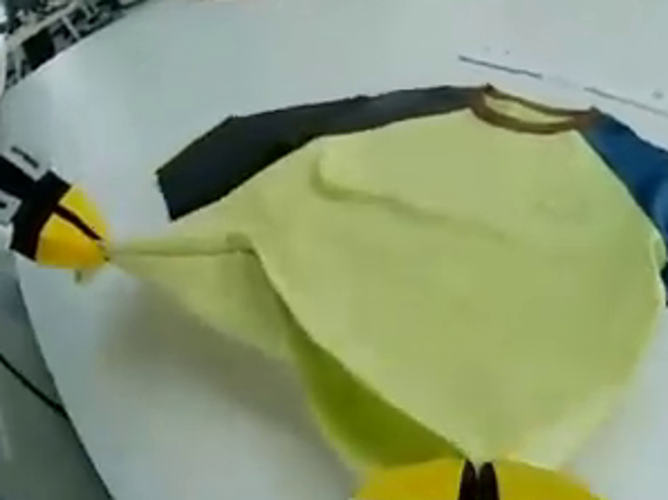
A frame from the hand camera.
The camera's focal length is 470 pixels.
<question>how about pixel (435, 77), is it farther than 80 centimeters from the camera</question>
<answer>no</answer>
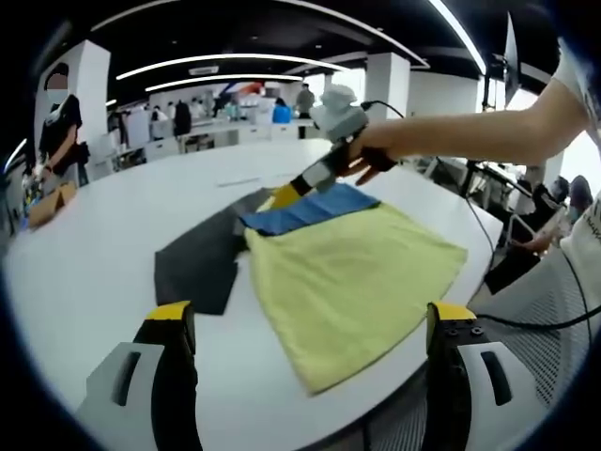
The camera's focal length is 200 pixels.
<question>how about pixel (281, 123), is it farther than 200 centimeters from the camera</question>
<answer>yes</answer>
